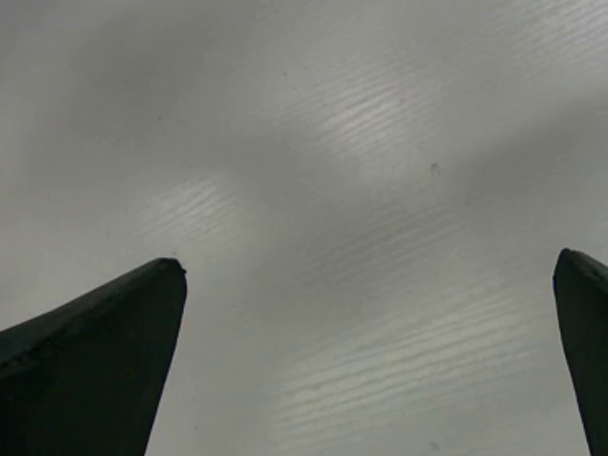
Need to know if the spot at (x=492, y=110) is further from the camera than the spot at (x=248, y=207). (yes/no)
no
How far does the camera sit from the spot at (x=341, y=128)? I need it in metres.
roughly 0.299 m
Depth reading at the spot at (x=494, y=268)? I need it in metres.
roughly 0.286 m
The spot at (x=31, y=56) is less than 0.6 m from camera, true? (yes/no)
yes
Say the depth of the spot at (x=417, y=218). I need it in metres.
roughly 0.295 m
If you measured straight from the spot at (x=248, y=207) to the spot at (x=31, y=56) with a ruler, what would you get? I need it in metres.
roughly 0.143 m
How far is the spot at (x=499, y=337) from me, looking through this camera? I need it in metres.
roughly 0.292 m
